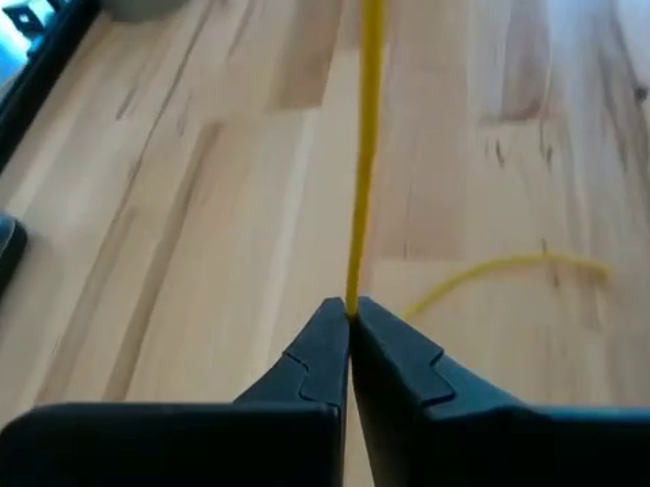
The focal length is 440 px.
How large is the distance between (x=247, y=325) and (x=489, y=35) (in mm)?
237

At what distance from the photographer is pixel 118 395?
0.730 ft

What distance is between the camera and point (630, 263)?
0.194m

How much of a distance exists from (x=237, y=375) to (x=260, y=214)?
95 mm

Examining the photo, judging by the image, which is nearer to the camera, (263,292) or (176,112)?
(263,292)

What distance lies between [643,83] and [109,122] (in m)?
0.363

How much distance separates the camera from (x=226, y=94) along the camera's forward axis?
0.330m

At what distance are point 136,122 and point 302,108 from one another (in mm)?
142

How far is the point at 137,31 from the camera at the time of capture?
0.417 meters

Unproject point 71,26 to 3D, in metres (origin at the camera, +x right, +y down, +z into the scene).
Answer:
(-0.263, -0.225, 0.437)

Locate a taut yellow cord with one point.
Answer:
[364,161]

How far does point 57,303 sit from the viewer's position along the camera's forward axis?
10.44 inches

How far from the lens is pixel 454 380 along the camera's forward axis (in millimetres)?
66

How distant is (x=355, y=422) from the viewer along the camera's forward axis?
18.8 centimetres

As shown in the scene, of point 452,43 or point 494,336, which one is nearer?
point 494,336

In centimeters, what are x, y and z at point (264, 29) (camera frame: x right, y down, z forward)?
(-5.0, -17.8, 36.1)

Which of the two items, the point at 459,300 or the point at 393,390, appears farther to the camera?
the point at 459,300

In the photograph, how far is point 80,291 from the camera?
26.6 centimetres
